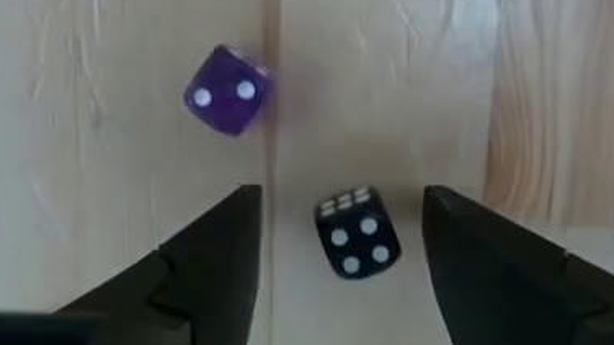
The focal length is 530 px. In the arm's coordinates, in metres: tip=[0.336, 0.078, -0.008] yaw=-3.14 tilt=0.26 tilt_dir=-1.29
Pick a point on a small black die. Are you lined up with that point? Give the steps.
Small black die: pixel (356, 234)
Where the gripper would land: (345, 205)
Error right in the picture ≈ 0.003 m
Error up in the picture ≈ -0.004 m
Picture right, in the arm's axes = (cos(yaw), sin(yaw)) = (cos(-3.14), sin(-3.14)) = (-1.000, -0.002)
Picture up, in the arm's axes = (-sin(yaw), cos(yaw)) = (0.002, -1.000)
Move = error right × picture right + error up × picture up = 0.003 × (-1.000, -0.002) + (-0.004) × (0.002, -1.000) = (-0.003, 0.004) m
New position = tip + move = (0.336, 0.078) + (-0.003, 0.004) = (0.333, 0.082) m
Distance to move = √((-0.003)² + 0.004²) = 0.005 m
Lined up (within 0.02 m)? 0.005 < 0.02, so yes
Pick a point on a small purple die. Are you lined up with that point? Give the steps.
Small purple die: pixel (227, 92)
Where the gripper would land: (345, 205)
Error right in the picture ≈ -0.022 m
Error up in the picture ≈ 0.023 m
Picture right, in the arm's axes = (cos(yaw), sin(yaw)) = (cos(-3.14), sin(-3.14)) = (-1.000, -0.002)
Picture up, in the arm's axes = (-sin(yaw), cos(yaw)) = (0.002, -1.000)
Move = error right × picture right + error up × picture up = -0.022 × (-1.000, -0.002) + 0.023 × (0.002, -1.000) = (0.022, -0.023) m
New position = tip + move = (0.336, 0.078) + (0.022, -0.023) = (0.358, 0.055) m
Distance to move = √(0.022² + (-0.023)²) = 0.032 m
Lined up (within 0.02 m)? 0.032 ≥ 0.02, so no
